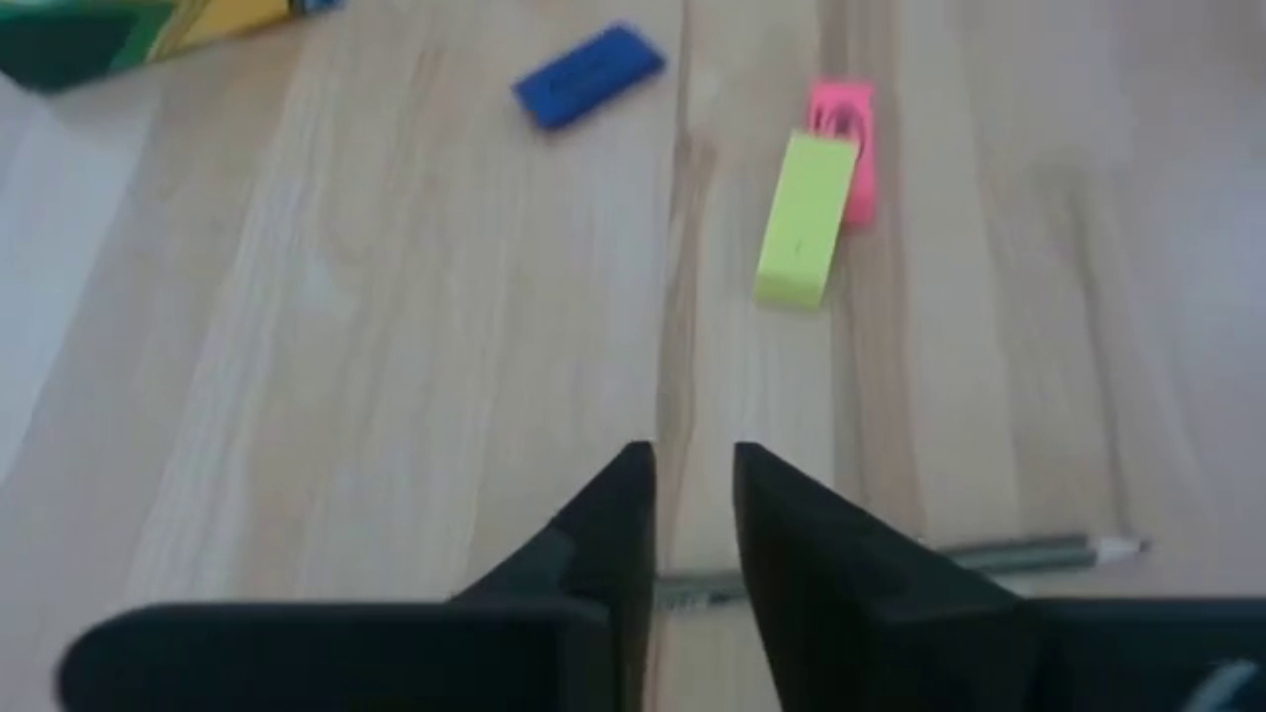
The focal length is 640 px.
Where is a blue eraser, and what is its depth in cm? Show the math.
Position in the image: (588, 76)
Edges: (527, 112), (648, 41)
Apparent size = sqrt((648 - 527)^2 + (112 - 41)^2) = 140 px
Real size: about 4.7 cm
Distance from the camera = focal length * real size / apparent size = 640 * 4.7 / 140 = 21.5 cm
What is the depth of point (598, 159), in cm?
20.0
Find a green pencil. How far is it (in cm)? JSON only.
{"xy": [1031, 556], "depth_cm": 15.1}
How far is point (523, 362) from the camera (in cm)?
17.9
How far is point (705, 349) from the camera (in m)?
0.176
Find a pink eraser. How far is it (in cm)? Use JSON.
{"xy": [843, 115], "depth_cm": 19.2}
